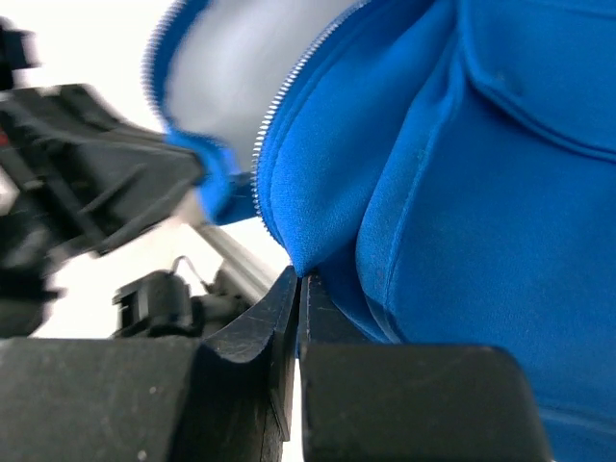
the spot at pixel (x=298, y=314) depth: 0.109 m
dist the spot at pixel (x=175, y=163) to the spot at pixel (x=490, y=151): 0.157 m
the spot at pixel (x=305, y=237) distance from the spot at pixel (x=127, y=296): 0.360 m
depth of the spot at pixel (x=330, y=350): 0.034 m
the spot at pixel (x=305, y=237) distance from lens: 0.138 m
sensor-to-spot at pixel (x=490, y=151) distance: 0.172 m
